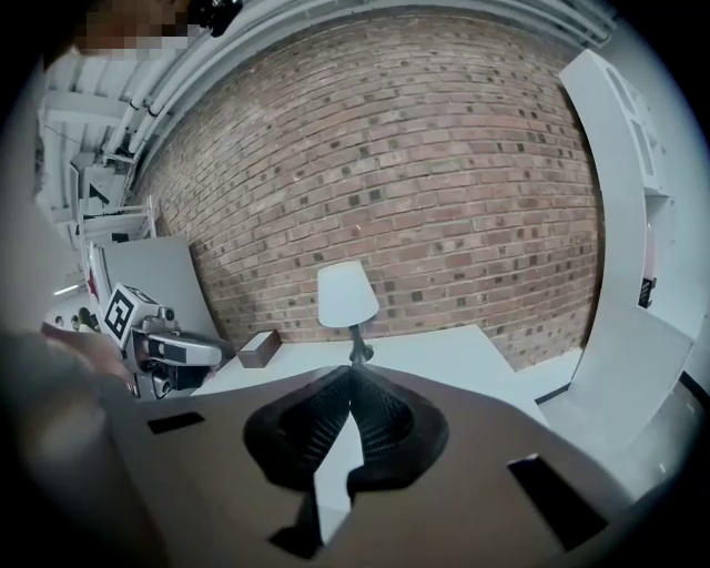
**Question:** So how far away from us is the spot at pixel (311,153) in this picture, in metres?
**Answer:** 0.570 m.

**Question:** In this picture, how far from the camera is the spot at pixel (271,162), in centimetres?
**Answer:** 60.7 cm.

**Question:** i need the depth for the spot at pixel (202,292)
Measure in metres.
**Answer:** 0.913 m.

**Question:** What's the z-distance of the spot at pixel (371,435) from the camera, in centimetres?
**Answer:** 7.7 cm.

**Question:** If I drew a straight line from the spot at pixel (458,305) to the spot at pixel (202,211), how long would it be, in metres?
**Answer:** 1.418 m.

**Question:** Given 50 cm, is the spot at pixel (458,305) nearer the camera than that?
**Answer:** Nope.

